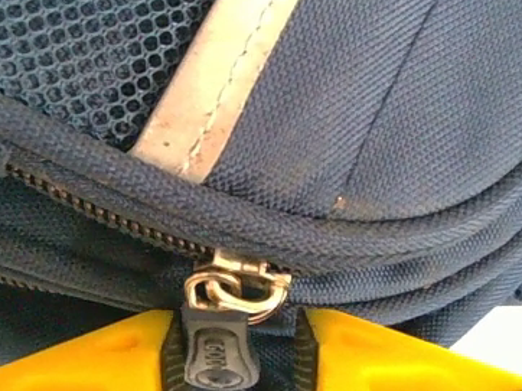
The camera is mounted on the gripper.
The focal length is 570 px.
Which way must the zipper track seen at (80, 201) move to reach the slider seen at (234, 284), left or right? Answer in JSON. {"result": "right"}
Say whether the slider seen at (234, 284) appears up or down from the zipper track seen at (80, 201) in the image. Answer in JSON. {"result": "down"}
